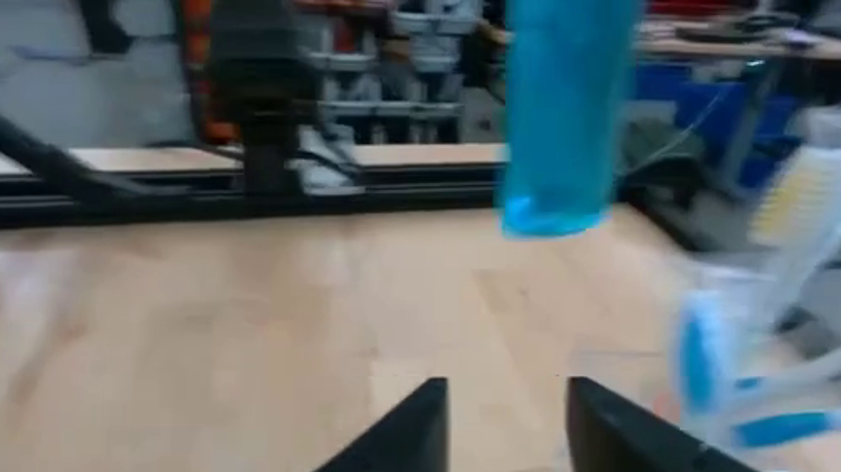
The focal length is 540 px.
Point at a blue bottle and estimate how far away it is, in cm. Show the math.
Pixel: (569, 56)
Edges: (507, 115), (620, 120)
Size in the image = √((620 - 507)² + (120 - 115)²) = 113 px
True size ≈ 2.6 cm
Depth = focal length · true size / size in the image = 540 · 2.6 / 113 = 12.4 cm
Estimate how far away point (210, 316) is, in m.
0.370
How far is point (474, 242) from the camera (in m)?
0.482
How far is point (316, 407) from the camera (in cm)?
31.0
